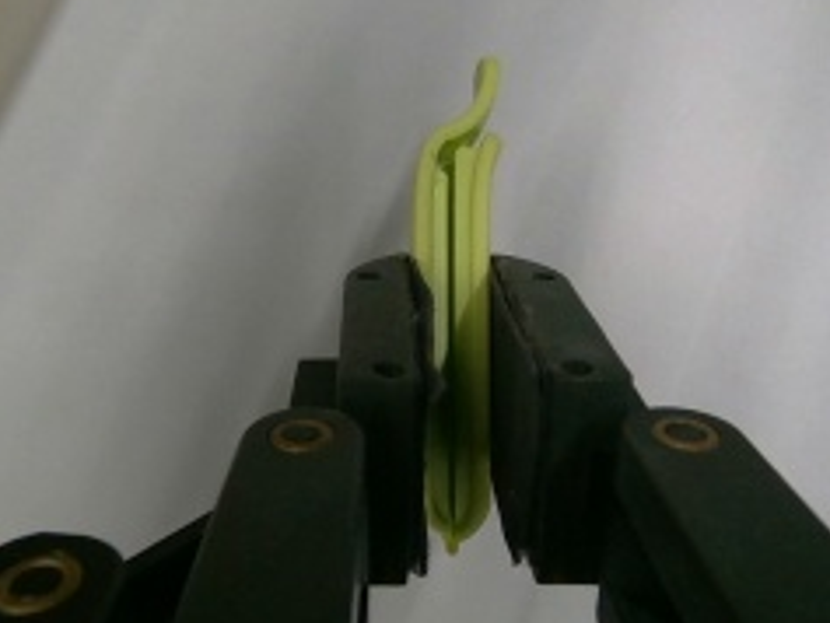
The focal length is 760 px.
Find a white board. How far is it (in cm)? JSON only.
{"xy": [796, 166], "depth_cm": 13.5}
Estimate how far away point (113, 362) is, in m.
0.140
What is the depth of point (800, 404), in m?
0.127
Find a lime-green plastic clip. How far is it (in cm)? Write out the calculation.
Position in the image: (464, 271)
Edge pixels: (447, 547), (456, 120)
Size in the image = sqrt((456 - 447)**2 + (547 - 120)**2) = 427 px
Real size ~ 5.2 cm
Distance from the camera = focal length * real size / size in the image = 760 * 5.2 / 427 = 9.3 cm
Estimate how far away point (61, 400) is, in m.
0.140
